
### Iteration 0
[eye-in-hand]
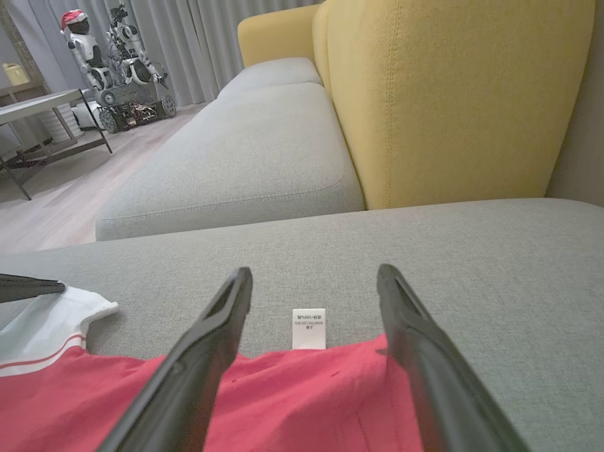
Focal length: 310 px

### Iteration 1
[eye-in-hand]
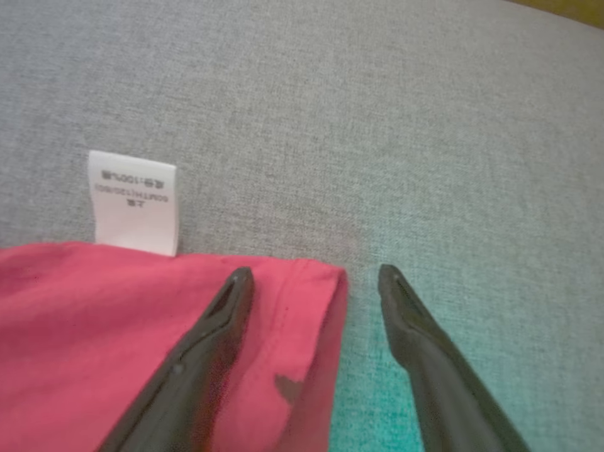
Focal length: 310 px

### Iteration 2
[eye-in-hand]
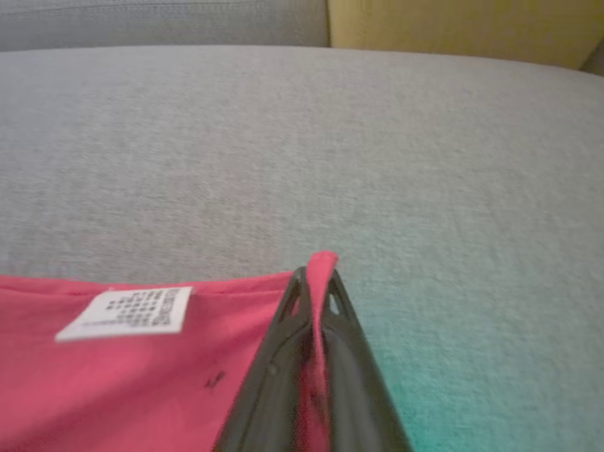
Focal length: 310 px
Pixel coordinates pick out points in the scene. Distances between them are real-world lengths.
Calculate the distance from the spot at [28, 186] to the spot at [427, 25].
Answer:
About 14.6 inches
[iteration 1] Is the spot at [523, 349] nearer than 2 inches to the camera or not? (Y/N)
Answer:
N
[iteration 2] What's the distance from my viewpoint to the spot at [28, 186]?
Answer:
About 6.1 inches
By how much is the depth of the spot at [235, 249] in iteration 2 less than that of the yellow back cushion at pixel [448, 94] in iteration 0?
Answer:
12.0 inches
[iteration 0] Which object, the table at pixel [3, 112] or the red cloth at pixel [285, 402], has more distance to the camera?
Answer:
The table
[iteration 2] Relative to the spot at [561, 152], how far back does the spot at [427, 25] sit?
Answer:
About 5.8 inches
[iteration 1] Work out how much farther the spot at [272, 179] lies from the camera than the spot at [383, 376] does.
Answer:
About 1.1 inches
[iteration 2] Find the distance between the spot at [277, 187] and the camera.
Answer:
About 6.1 inches
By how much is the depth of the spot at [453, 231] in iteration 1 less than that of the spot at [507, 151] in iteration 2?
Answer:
2.1 inches
